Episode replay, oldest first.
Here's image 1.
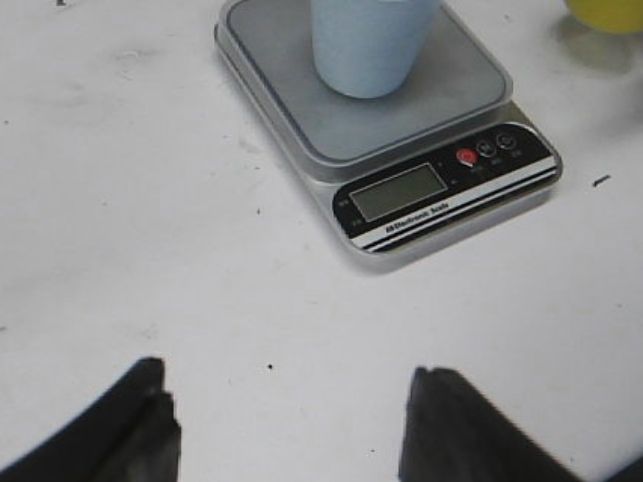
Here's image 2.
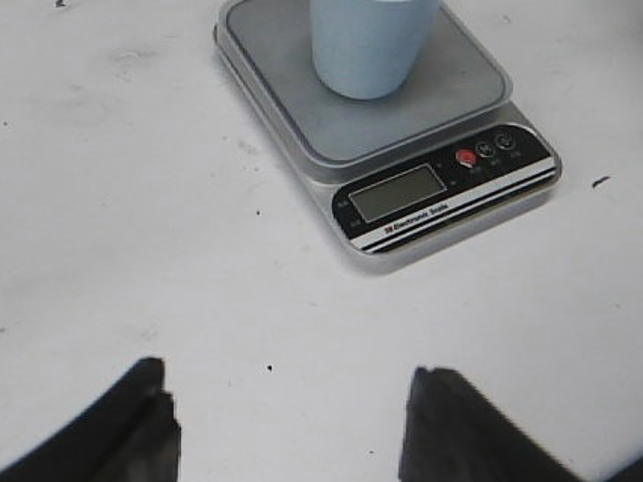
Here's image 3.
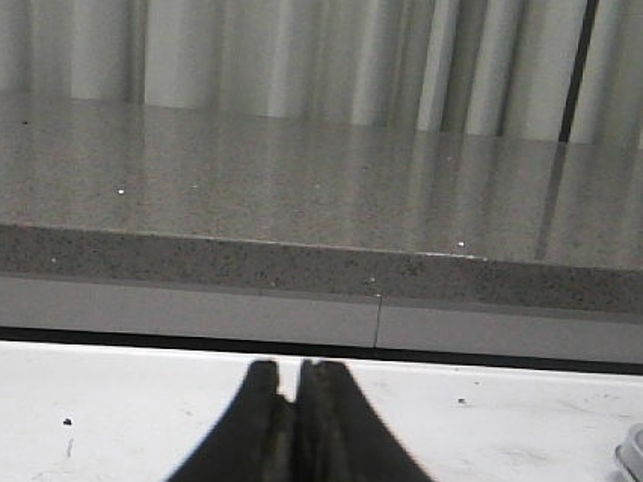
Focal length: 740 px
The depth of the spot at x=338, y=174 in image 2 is 41.2 centimeters.
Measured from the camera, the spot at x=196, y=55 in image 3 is 113.5 centimeters away.
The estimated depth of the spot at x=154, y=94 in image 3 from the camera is 116.6 centimeters.
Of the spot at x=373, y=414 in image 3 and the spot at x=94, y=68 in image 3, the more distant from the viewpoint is the spot at x=94, y=68 in image 3.
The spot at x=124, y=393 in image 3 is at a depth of 51.9 centimeters.
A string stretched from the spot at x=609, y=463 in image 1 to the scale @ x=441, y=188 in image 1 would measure 16.6 centimeters.
